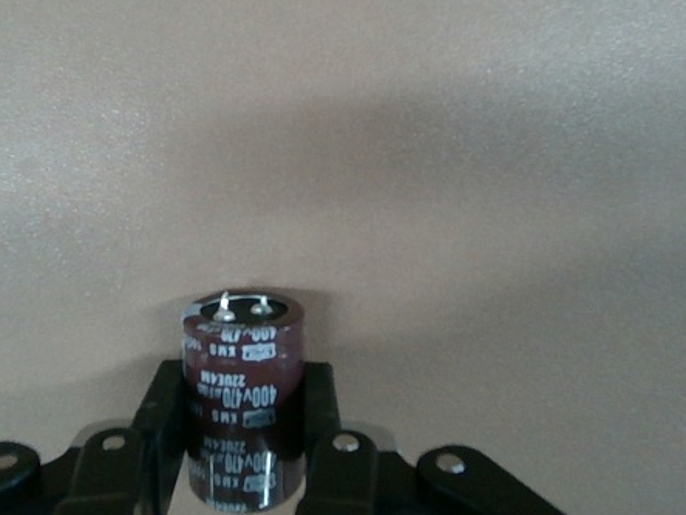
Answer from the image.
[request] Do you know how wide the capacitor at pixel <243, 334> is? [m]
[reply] 0.026 meters
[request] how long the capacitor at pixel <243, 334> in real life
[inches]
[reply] 2.1 inches
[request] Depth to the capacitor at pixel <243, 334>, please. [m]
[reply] 0.133 meters
